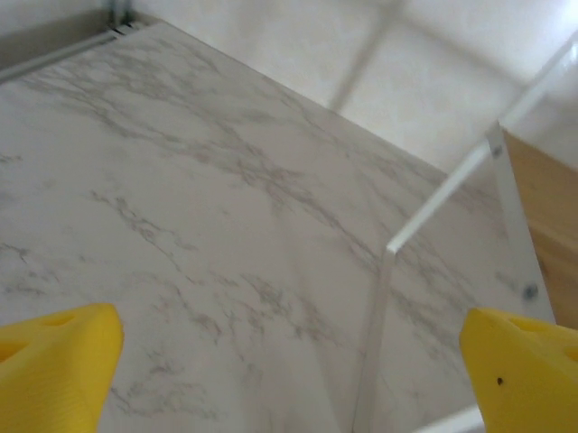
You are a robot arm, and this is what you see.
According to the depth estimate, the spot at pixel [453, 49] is 43 centimeters from the camera.
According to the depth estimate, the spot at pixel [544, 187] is 22 centimeters from the camera.
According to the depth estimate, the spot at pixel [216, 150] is 38 centimeters from the camera.
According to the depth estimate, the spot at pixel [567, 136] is 46 centimeters from the camera.
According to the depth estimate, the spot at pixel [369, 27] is 44 centimeters from the camera.
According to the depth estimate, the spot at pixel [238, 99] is 46 centimeters from the camera.
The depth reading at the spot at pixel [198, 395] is 22 centimeters.
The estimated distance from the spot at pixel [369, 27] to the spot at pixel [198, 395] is 45 centimeters.
